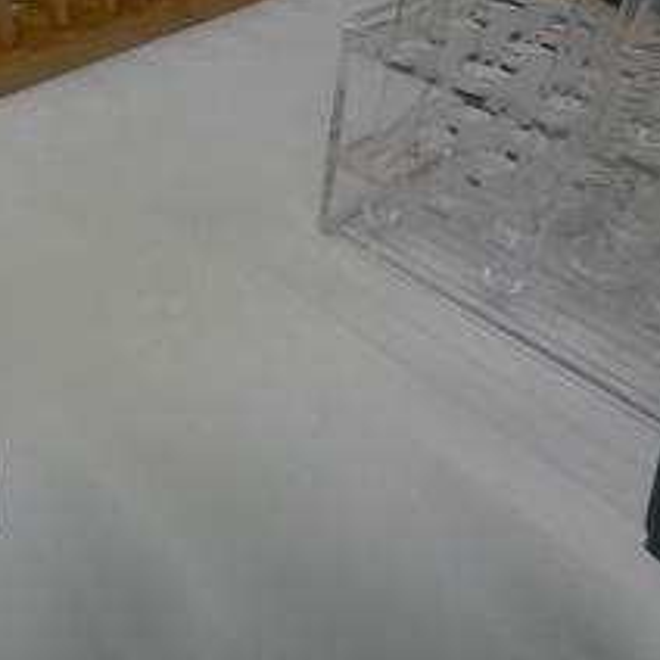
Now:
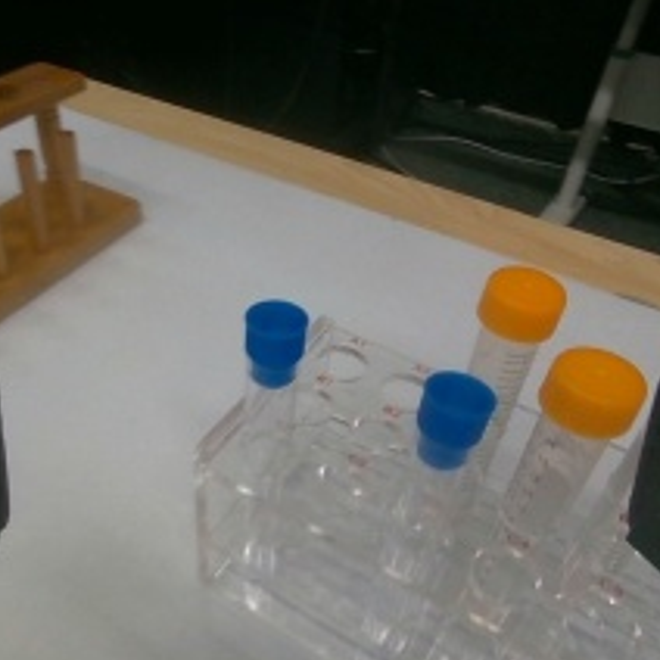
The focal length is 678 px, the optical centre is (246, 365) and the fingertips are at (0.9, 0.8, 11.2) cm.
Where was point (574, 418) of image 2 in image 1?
out of view
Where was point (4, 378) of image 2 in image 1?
[150, 79]
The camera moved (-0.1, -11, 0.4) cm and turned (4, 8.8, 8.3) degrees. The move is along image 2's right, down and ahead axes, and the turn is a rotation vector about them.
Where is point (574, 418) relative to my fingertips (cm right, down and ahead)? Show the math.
Match in image 1: out of view, so can't triangulate
Depth by eye ≈ 15.2 cm
Right of the camera = (x − centre x) × depth ÷ focal length = (574 − 246) × 15.2 ÷ 678 = 7.4 cm
Down from the camera = (y − centre y) × depth ÷ focal length = (418 − 365) × 15.2 ÷ 678 = 1.2 cm
From the fingertips = (right, down, depth) − fingertips = (7.4, 1.2, 15.2) − (0.9, 0.8, 11.2) = (6.5, 0.4, 4.0) cm
Is that point where the fingertips would close? no
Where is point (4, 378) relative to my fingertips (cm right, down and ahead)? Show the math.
Match in image 1: (150, 79)
Lens distortion: small
Without the rotation = (150, 79) rotated by (-4, -8.8, -8.3) degrees = (7, 148)
Shift in y = 148 − 378 = -230 px
Pixels from centre = 148 − 365 = -217 px
Depth = (focal length × move down − pixels from centre × move ahead) ÷ shift = (678 × (-11) − (-217) × 0.4) ÷ (-230) = (-7458 − (-86.8)) ÷ (-230) = -7371.2 ÷ (-230) = 32.0 cm
Right of the camera = (x − centre x) × depth ÷ focal length = (4 − 246) × 32.0 ÷ 678 = -11.4 cm
Down from the camera = (y − centre y) × depth ÷ focal length = (378 − 365) × 32.0 ÷ 678 = 0.6 cm
From the fingertips = (right, down, depth) − fingertips = (-11.4, 0.6, 32.0) − (0.9, 0.8, 11.2) = (-12.3, -0.2, 20.8) cm
Is that point where the fingertips would close? no
